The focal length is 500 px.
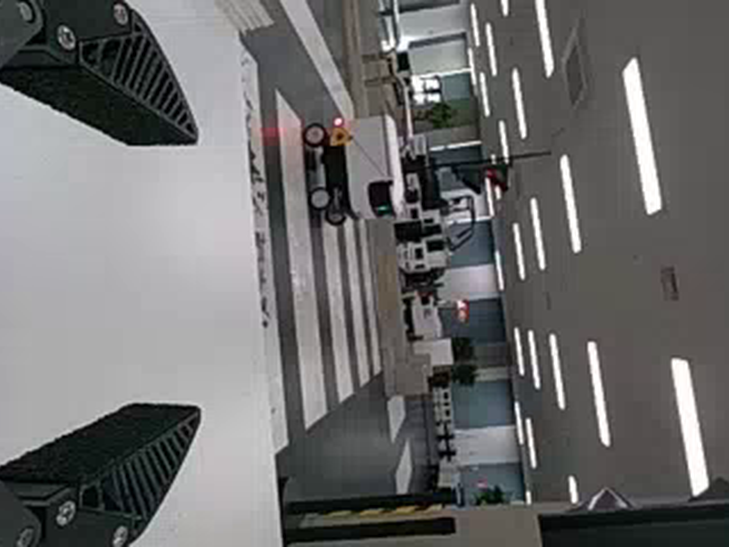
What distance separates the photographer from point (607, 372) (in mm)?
5643

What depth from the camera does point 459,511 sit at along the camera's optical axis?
8.900 feet

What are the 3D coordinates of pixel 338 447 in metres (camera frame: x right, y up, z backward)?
(-0.200, -1.357, -3.858)

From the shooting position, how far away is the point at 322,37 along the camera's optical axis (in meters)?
5.06

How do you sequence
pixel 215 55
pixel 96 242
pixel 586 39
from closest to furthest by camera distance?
pixel 96 242 < pixel 215 55 < pixel 586 39

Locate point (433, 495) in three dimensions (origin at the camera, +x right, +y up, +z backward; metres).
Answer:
(0.352, -1.119, -2.479)

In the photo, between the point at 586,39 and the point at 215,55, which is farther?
the point at 586,39

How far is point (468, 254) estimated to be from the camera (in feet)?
36.88

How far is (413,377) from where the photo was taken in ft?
22.02

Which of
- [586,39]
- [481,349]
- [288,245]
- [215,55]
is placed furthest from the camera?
[481,349]

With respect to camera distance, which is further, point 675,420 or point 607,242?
point 607,242

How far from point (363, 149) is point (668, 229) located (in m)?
2.42

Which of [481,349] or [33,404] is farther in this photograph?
[481,349]

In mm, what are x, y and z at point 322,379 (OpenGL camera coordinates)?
(-305, -776, -3640)

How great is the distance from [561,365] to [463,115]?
18.025 ft

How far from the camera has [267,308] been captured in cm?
273.2

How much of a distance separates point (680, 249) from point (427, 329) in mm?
6253

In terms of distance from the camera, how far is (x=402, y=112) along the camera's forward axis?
9.46 metres

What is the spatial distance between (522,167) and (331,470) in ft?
22.34

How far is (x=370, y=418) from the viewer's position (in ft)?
17.34

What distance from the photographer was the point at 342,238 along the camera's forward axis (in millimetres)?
4934

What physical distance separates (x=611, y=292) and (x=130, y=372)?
559.6 cm

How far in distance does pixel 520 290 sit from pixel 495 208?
1786 millimetres
